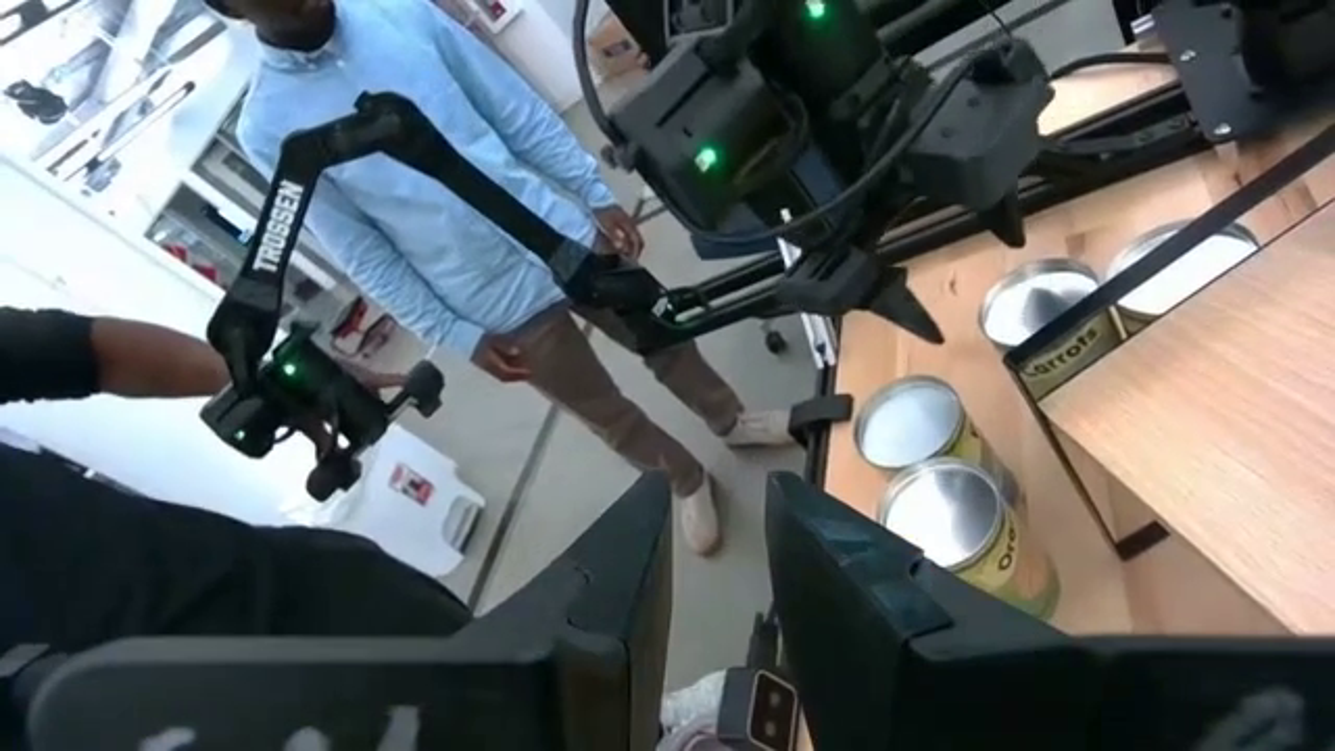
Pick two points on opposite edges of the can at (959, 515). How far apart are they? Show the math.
Physical size ≈ 11.1 cm
Endpoints: (902, 475), (1058, 587)
Size in pixels = √((1058 - 902)² + (587 - 475)²) = 192 px
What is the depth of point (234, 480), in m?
2.351
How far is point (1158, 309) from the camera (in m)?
0.294
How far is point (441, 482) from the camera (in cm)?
251.7
